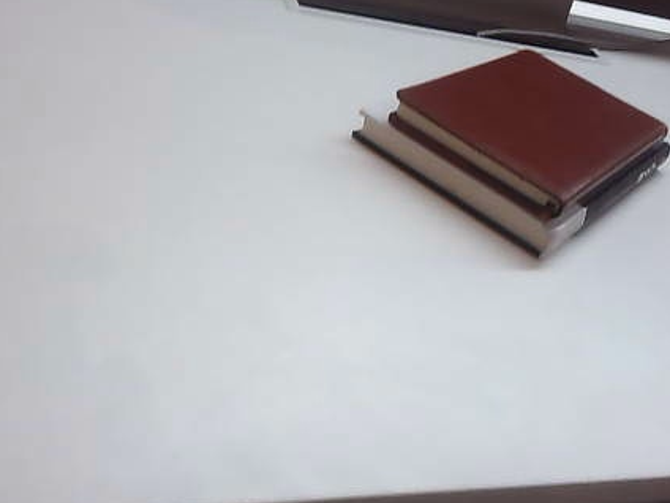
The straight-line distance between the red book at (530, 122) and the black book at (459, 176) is 3.3 inches.
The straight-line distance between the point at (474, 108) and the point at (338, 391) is 11.1 inches.
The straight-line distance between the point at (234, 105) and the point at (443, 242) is 7.7 inches.
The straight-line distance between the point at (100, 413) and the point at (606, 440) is 10.0 inches.
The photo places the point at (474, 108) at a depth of 21.5 inches.
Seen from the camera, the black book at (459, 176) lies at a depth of 20.2 inches.
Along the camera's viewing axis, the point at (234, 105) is 21.7 inches out.
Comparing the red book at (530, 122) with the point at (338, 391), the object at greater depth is the red book at (530, 122).
